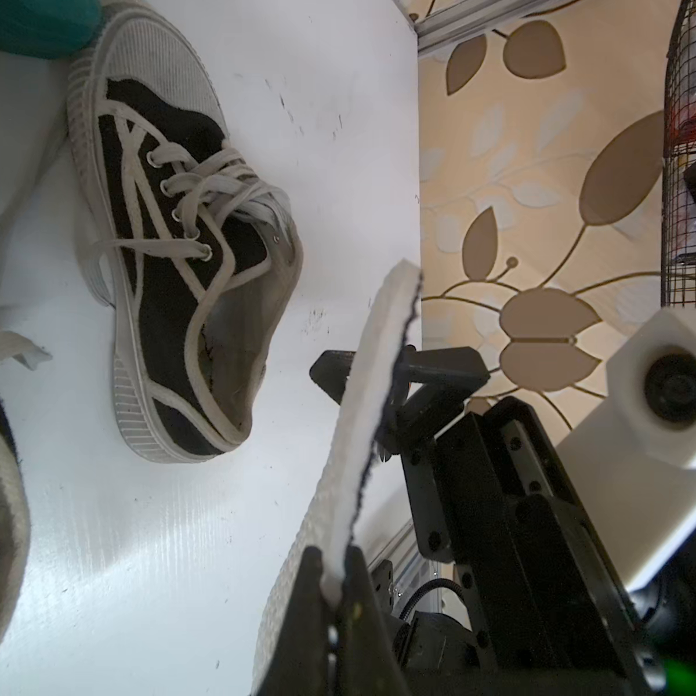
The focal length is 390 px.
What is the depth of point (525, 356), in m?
0.614
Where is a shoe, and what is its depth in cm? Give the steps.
Location: (197, 242)
Edge pixels: (87, 248), (287, 201)
Size in pixels = √((287 − 87)² + (248 − 201)²) = 205 px
Physical size ≈ 10.9 cm
Distance from the camera = focal length × physical size / size in pixels = 390 × 10.9 / 205 = 20.7 cm
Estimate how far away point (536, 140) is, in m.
0.576
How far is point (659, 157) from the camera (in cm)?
50.1
